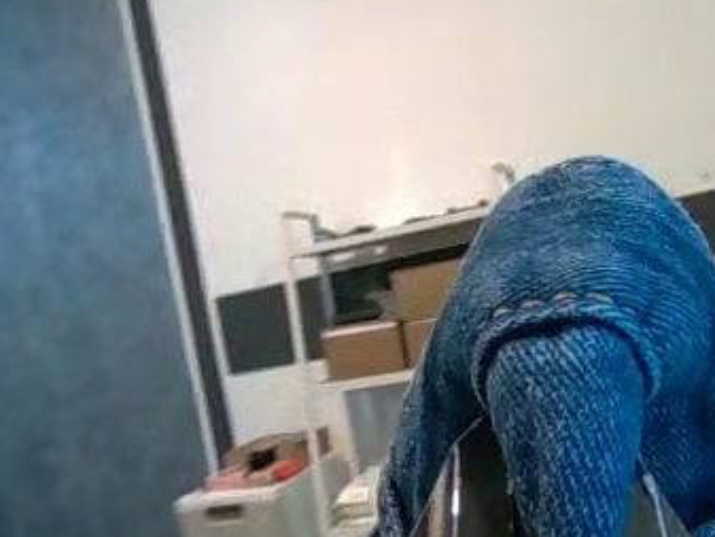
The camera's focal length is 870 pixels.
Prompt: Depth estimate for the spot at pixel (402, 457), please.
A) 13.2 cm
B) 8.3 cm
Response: A

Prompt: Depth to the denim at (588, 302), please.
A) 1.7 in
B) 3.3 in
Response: B

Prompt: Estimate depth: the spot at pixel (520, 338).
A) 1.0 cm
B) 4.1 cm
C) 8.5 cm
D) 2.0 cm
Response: C

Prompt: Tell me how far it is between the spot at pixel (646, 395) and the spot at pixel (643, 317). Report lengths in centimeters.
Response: 1.0 cm

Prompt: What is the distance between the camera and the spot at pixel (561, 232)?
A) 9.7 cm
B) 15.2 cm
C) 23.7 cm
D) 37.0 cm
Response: A

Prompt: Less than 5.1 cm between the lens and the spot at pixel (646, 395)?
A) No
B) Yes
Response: A

